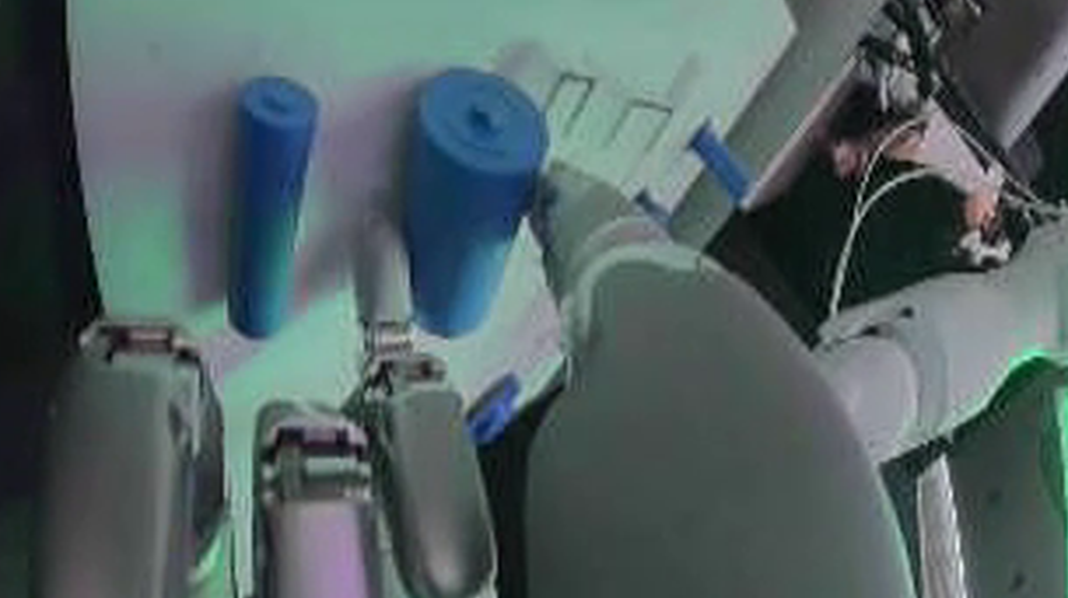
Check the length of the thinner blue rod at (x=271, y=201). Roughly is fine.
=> roughly 5 cm
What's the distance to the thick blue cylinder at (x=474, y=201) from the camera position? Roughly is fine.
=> roughly 11 cm
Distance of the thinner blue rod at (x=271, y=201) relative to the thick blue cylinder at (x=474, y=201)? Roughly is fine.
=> roughly 4 cm
